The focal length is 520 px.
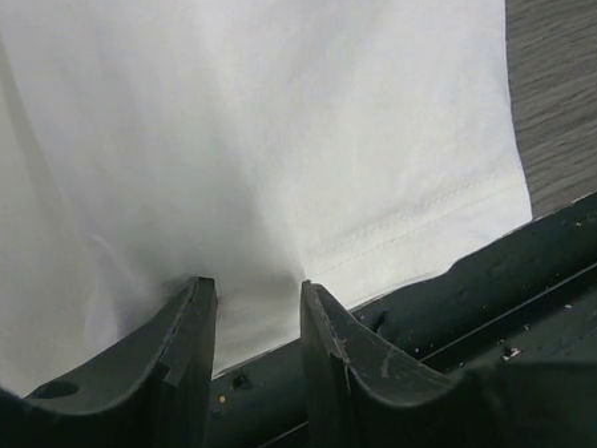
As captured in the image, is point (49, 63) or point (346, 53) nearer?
point (49, 63)

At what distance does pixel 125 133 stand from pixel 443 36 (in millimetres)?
102

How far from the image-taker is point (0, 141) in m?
0.123

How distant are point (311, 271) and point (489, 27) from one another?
0.099m

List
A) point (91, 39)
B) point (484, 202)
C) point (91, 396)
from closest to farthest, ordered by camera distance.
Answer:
1. point (91, 396)
2. point (91, 39)
3. point (484, 202)

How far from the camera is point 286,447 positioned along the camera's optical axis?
18.6cm

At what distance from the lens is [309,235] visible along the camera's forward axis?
16.2 cm

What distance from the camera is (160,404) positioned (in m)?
0.074

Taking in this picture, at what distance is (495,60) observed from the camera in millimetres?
179

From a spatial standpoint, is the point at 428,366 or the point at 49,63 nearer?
the point at 49,63

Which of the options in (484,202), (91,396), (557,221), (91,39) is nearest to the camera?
(91,396)

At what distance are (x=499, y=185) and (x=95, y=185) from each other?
0.443ft

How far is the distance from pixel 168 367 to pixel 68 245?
0.215ft

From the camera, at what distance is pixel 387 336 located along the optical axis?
0.206 metres

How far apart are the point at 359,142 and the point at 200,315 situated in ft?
0.248

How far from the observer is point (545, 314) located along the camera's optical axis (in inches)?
8.68

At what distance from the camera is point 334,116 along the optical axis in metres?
0.157

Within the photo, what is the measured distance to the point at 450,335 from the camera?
22.0 cm

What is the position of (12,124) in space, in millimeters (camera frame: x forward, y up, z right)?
(123, 24, -70)

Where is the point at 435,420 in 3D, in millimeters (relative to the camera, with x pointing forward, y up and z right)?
(44, -17, 11)

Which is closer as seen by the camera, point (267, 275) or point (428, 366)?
point (267, 275)

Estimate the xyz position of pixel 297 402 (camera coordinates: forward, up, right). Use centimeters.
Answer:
(19.3, -6.6, -0.1)
